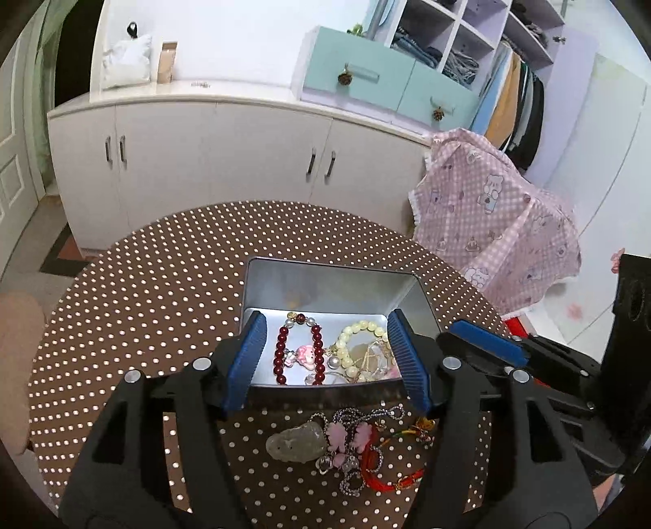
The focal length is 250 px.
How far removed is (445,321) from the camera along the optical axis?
26.4 cm

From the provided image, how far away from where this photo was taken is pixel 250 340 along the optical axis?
90 millimetres

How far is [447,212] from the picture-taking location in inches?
33.40

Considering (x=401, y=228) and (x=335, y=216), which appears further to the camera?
(x=401, y=228)

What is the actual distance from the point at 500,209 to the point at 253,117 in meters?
0.796

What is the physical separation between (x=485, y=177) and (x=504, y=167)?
16.9 centimetres

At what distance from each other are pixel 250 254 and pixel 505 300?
1049mm

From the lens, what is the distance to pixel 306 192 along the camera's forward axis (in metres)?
0.884

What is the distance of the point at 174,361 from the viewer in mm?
154

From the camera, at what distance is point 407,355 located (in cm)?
8.6

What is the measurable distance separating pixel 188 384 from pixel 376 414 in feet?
0.528

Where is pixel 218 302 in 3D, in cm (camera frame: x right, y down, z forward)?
(-9.7, 4.6, 20.7)

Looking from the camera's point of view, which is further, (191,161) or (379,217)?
(379,217)

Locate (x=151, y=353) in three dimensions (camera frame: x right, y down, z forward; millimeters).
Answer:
(-137, 80, 150)

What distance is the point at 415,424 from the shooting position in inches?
6.55

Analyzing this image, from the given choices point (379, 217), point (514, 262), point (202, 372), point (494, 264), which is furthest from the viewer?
point (379, 217)

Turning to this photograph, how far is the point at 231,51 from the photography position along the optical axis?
2.570ft
